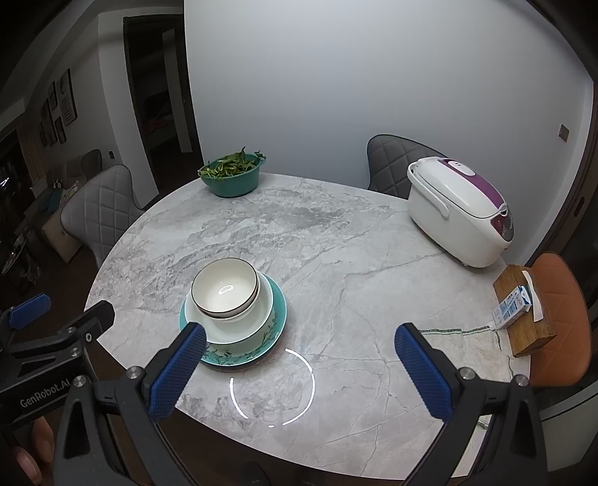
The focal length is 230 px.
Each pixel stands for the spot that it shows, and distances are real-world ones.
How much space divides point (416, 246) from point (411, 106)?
0.672 metres

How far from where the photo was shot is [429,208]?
50.8 cm

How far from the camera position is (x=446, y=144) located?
0.786 meters

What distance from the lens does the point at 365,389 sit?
0.333 m

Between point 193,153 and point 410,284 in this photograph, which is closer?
point 410,284

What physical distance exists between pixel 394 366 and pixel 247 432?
275mm

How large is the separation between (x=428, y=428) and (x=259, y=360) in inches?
12.76

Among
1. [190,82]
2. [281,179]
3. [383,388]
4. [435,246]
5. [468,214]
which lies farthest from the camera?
[190,82]

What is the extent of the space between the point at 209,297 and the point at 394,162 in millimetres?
924

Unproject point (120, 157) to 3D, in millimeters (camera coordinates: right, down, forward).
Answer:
(-1602, -921, 1428)

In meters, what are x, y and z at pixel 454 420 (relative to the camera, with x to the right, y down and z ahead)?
(0.045, 0.047, 0.043)

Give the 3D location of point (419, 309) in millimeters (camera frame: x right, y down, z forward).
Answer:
(254, 104, 433)

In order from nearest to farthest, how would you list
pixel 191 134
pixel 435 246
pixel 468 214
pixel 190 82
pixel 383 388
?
pixel 383 388, pixel 468 214, pixel 435 246, pixel 190 82, pixel 191 134

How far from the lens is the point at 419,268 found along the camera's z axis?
1.665 feet

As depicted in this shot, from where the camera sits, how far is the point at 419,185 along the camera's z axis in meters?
0.506

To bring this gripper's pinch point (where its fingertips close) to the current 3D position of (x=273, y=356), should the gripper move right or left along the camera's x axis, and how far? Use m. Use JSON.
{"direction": "left", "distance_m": 0.047}

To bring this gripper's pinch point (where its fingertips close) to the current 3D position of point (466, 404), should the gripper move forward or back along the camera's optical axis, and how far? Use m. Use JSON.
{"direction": "back", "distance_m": 0.082}

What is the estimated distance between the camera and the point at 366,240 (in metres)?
0.573

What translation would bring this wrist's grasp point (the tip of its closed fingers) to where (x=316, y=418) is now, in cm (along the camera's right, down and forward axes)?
(2.6, 21.4, 17.4)

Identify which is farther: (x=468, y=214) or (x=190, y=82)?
(x=190, y=82)

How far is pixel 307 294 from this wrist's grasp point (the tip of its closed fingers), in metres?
0.336

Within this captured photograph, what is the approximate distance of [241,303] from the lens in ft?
1.109

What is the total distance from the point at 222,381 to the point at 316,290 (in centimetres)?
25.7

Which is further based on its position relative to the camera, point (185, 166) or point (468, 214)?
point (185, 166)

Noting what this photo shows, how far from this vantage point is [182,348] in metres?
0.085

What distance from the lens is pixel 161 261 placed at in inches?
20.50

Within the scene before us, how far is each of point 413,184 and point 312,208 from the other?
29.8cm
